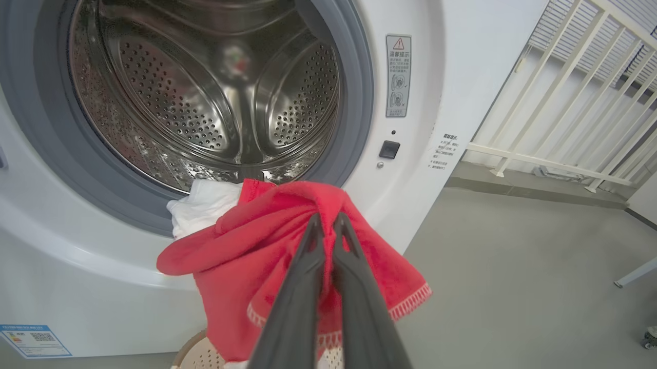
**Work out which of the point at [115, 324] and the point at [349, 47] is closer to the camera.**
point at [349, 47]

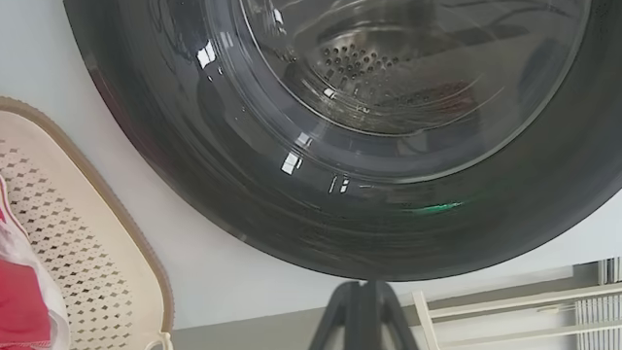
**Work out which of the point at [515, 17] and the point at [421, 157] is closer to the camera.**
point at [515, 17]

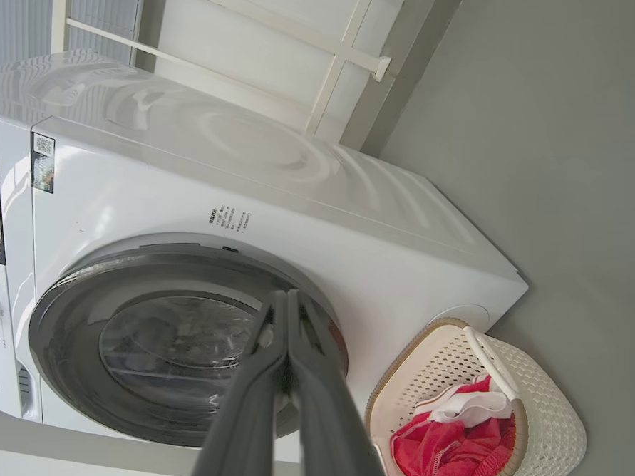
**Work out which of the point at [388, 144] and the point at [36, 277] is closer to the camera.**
point at [36, 277]

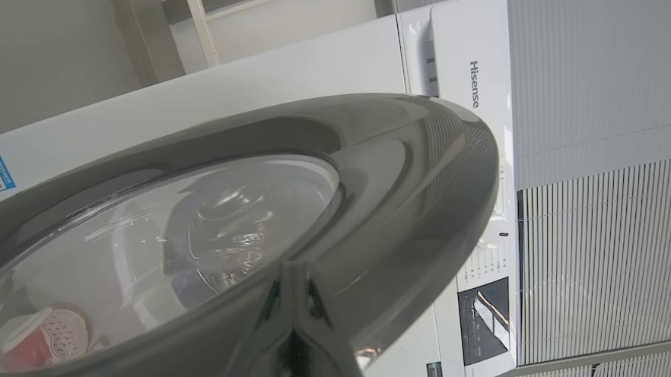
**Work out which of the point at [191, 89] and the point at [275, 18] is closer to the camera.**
point at [191, 89]

